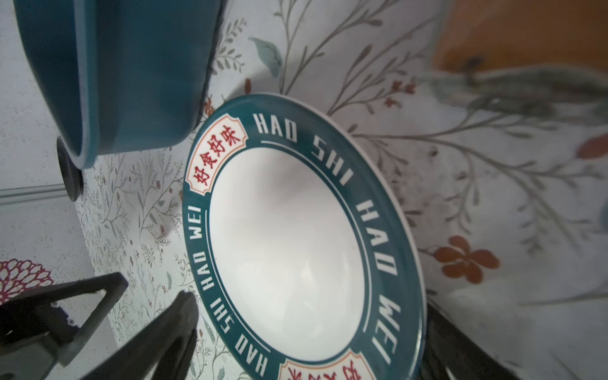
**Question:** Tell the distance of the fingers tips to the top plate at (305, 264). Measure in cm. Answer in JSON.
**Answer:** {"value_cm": 3.1}

